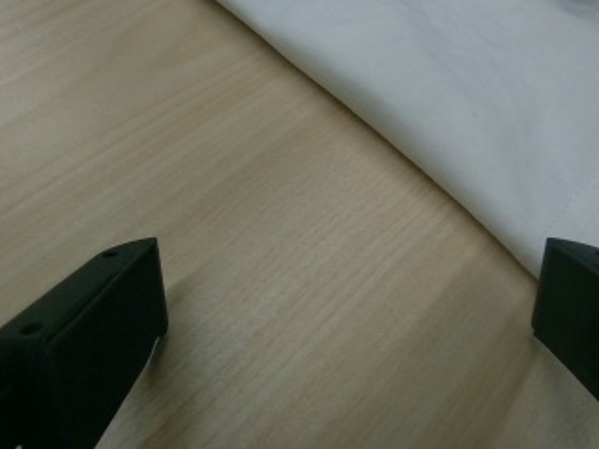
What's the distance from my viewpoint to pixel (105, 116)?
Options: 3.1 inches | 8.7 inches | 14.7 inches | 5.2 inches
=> 5.2 inches
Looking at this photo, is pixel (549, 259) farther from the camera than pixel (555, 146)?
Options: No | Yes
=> No
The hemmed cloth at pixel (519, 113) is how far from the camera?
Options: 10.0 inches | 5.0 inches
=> 5.0 inches
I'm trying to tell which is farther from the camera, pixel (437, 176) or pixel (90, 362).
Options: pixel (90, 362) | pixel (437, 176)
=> pixel (437, 176)
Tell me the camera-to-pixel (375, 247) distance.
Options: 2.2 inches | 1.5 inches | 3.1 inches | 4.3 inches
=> 4.3 inches
